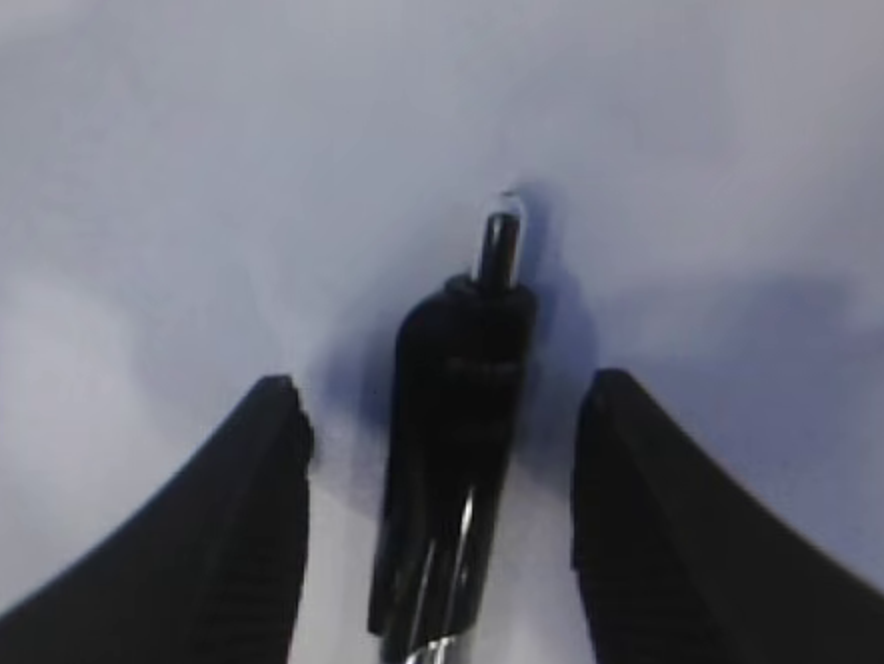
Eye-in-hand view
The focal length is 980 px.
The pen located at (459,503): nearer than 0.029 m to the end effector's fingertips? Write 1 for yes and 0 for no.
1

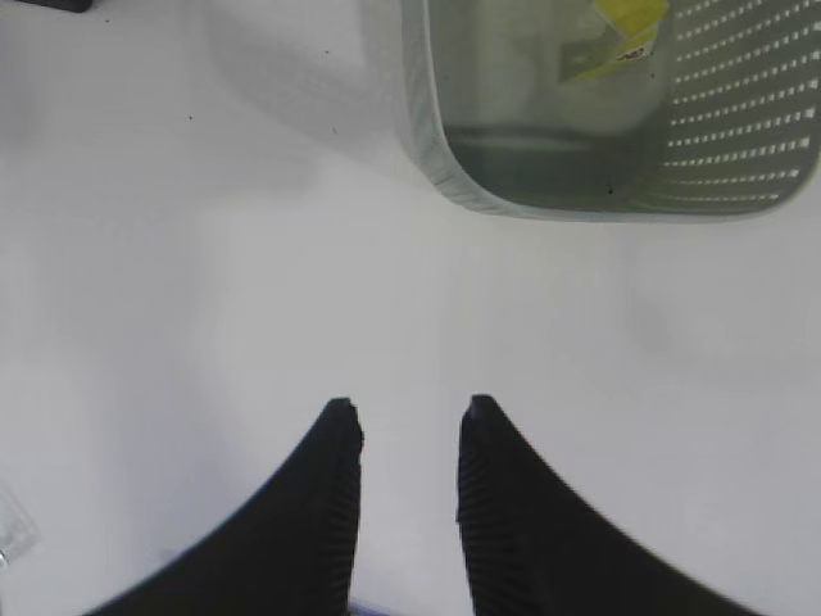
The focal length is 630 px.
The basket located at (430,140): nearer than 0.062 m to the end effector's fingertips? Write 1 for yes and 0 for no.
0

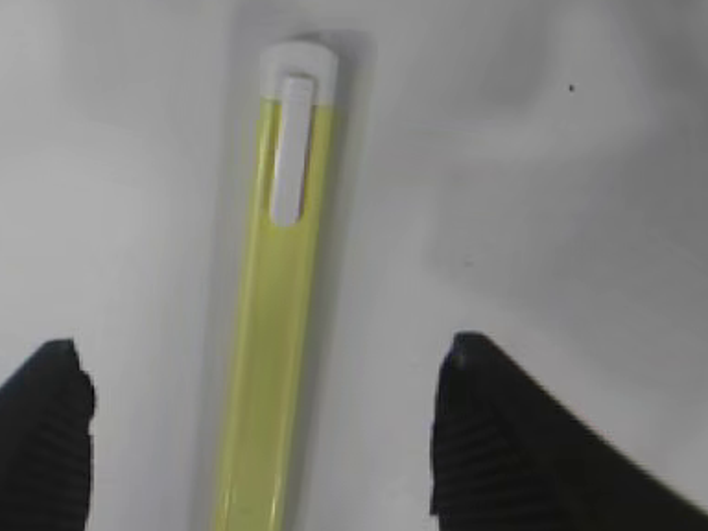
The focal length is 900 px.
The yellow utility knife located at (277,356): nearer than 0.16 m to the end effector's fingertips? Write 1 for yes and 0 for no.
1

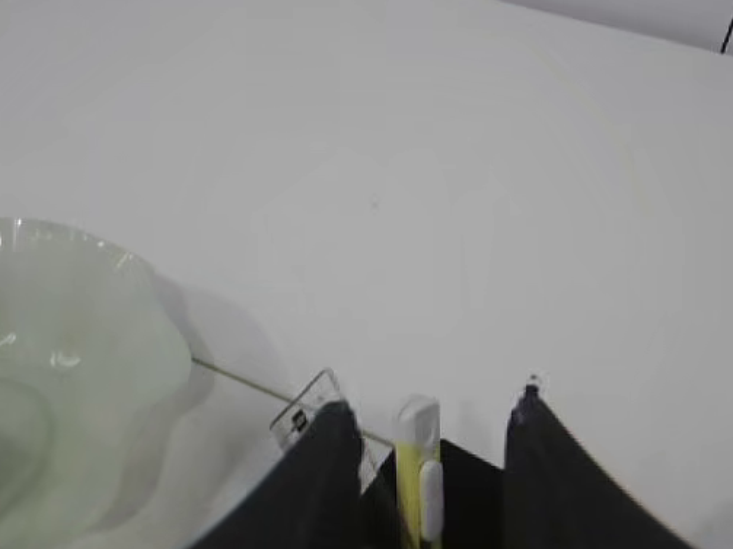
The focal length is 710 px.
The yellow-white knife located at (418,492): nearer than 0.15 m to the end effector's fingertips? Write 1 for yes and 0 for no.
1

